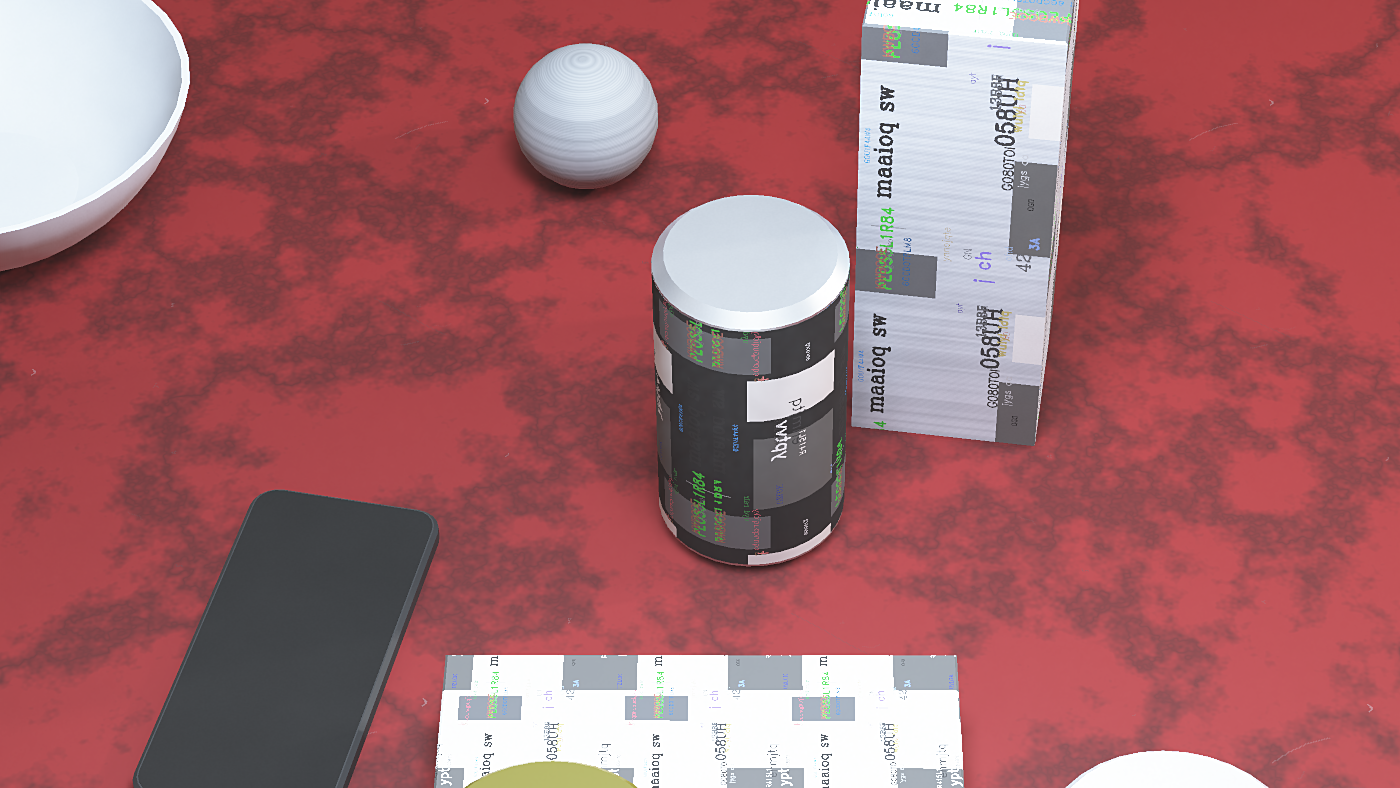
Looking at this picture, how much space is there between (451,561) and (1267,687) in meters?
0.286

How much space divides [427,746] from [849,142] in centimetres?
34.4

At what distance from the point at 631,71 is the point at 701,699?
0.306m

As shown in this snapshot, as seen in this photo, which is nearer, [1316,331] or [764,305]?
[764,305]

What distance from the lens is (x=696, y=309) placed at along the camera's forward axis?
1.072 m

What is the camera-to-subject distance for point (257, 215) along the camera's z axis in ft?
4.229

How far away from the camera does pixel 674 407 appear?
43.71 inches

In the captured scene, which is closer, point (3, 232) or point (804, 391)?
point (804, 391)

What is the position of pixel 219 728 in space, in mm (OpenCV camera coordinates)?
(-160, 111, 1093)

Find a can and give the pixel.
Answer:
[751, 378]

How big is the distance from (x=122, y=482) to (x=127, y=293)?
101 mm

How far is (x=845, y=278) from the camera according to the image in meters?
1.084

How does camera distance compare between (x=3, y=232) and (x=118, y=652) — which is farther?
(x=3, y=232)

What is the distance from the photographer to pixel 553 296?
125.3 centimetres

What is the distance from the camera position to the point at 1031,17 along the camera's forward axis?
3.514 feet

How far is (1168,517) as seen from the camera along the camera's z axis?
1.167 meters

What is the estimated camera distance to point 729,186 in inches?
51.08

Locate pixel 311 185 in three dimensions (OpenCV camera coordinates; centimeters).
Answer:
(-15.4, -8.3, 130.1)
